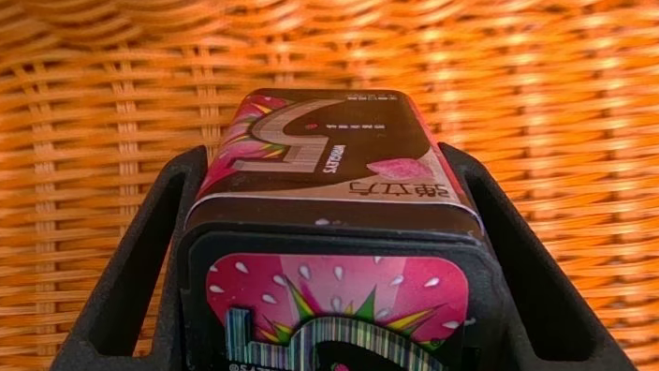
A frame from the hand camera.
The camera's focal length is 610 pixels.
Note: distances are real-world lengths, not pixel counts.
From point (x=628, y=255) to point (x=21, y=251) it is 177 millimetres.
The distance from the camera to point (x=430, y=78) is 182 millimetres.
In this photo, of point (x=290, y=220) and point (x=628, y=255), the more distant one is point (x=628, y=255).
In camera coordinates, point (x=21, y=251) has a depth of 172 millimetres.
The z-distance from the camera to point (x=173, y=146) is 176 millimetres.
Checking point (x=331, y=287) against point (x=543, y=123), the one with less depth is point (x=331, y=287).
